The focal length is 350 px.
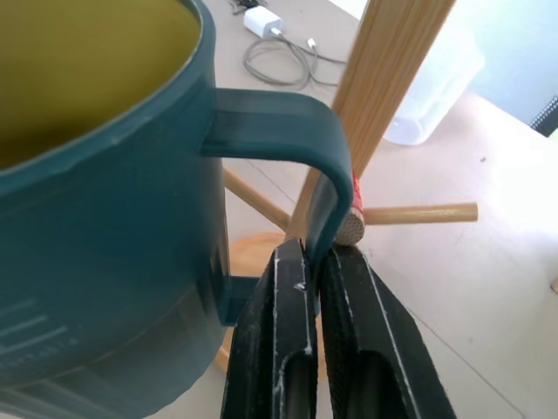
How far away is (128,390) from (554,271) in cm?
40.0

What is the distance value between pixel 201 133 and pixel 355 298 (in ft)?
0.140

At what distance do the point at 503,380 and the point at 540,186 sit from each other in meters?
0.254

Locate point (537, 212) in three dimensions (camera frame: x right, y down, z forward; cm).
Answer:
(29.4, 0.3, 38.0)

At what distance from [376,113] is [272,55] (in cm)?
40.2

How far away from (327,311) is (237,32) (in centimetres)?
52.7

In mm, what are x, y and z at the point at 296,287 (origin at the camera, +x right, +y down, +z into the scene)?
(5, 16, 71)

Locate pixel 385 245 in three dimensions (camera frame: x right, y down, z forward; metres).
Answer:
(0.105, 0.034, 0.324)

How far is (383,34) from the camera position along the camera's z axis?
0.110 m

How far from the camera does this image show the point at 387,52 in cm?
11.5

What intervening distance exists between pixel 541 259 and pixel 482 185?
0.320ft

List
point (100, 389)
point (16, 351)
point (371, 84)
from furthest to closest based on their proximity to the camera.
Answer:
point (371, 84), point (100, 389), point (16, 351)

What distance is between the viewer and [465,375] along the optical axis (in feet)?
0.871

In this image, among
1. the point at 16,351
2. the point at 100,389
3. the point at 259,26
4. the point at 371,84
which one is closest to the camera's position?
the point at 16,351

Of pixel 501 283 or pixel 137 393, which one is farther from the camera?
pixel 501 283

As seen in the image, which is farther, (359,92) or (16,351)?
(359,92)

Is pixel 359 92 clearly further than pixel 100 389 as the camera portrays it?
Yes

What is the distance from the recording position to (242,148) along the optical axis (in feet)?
0.201

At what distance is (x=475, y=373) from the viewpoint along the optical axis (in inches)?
10.54

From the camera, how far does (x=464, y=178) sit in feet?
1.294

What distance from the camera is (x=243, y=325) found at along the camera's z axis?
2.61 inches

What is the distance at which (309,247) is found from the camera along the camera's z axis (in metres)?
0.084

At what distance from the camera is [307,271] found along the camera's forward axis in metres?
0.077
